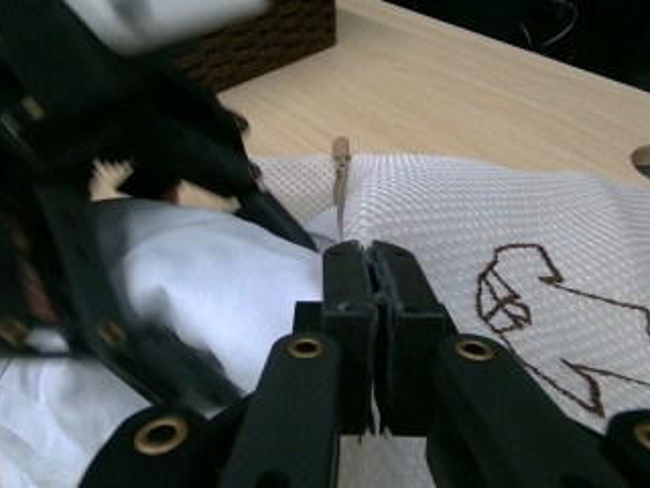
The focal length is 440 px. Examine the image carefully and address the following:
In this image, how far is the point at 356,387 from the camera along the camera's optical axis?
0.253ft

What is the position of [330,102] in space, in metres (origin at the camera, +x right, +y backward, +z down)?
(0.004, -0.370, -0.118)

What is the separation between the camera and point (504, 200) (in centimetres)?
24.9

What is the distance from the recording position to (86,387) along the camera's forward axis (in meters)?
0.116

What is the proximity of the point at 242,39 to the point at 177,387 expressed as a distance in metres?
0.345

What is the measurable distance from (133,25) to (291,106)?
292 mm

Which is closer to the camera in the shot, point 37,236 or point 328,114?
point 37,236

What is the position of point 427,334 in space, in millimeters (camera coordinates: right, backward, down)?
(17, -75, 15)

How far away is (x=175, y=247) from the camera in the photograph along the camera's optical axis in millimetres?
120

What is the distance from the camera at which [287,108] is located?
0.366 m

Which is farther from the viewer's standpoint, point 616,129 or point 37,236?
point 616,129

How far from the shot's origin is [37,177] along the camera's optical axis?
4.43 inches

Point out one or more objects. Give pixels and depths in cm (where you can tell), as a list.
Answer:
- garment (196,275): 11.2 cm
- mesh (500,204)

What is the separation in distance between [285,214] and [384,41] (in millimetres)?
337

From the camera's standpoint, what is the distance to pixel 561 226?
0.242 meters

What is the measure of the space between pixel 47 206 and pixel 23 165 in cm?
1.2

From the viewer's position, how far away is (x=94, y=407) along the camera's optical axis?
11.6 cm

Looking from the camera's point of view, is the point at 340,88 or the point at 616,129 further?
the point at 340,88
